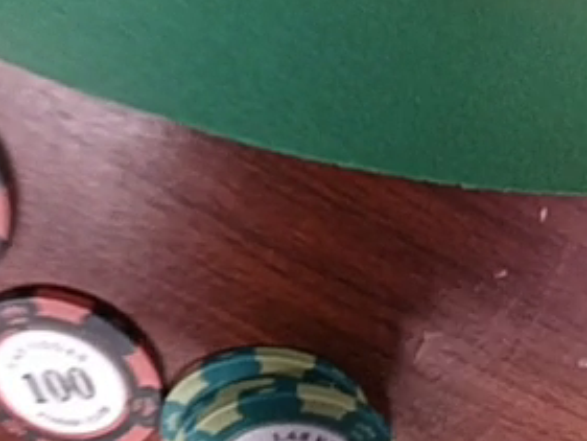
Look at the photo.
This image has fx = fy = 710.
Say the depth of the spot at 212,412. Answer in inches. From the lens, the spot at 212,412 is about 4.7 inches away.
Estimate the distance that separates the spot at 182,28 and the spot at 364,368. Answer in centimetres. The 3D distance between the spot at 182,28 and the spot at 364,368 comes to 6.7 centimetres.
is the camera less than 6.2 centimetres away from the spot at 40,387 No
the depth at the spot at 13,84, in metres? Measured from the camera, the spot at 13,84 is 0.101 metres away.
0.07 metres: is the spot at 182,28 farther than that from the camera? Yes
